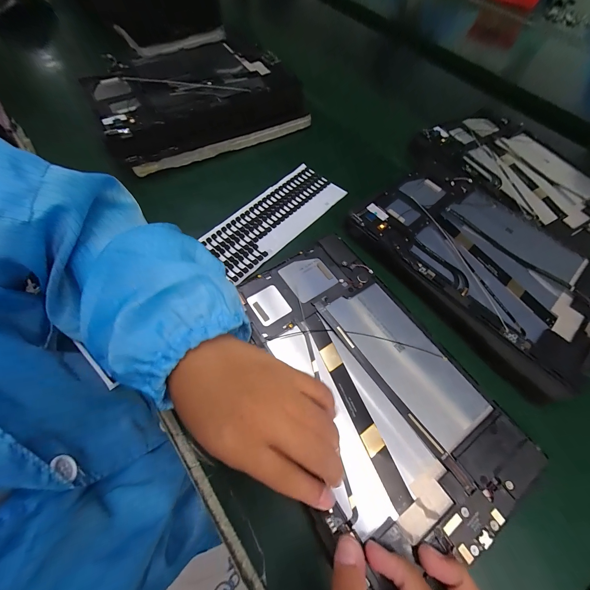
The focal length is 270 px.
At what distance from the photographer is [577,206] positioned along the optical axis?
32.5 cm

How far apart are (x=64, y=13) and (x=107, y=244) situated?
67.5cm

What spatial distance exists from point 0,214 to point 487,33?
3.851ft

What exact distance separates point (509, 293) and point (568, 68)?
108.7 cm

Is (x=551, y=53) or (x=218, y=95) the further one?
(x=551, y=53)

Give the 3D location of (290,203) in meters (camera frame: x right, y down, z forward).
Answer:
(-0.006, -0.108, 0.323)

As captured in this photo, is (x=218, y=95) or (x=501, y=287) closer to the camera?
(x=501, y=287)

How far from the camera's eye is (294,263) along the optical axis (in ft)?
0.848

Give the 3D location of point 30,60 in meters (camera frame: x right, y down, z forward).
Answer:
(-0.511, -0.453, 0.526)

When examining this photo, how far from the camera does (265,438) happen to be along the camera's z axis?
14.4 cm

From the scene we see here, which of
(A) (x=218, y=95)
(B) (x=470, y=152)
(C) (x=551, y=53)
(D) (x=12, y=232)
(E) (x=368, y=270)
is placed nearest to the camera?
(D) (x=12, y=232)

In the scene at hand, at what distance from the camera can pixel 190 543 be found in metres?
0.304

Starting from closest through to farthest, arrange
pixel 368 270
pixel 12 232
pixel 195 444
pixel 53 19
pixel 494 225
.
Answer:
pixel 12 232 → pixel 195 444 → pixel 368 270 → pixel 494 225 → pixel 53 19

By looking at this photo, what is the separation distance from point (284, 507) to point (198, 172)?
0.369 m

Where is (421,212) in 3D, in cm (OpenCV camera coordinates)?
(13.7, -9.0, 29.4)

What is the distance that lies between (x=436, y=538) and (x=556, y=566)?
0.095 m

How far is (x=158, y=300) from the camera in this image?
0.556 ft

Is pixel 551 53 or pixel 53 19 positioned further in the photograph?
pixel 551 53

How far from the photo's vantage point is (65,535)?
17.5 cm

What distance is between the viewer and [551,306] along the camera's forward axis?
0.814 feet

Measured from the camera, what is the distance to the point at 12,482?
15.1cm

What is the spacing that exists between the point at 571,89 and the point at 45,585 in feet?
4.801

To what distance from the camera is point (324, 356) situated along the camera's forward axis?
0.711 feet
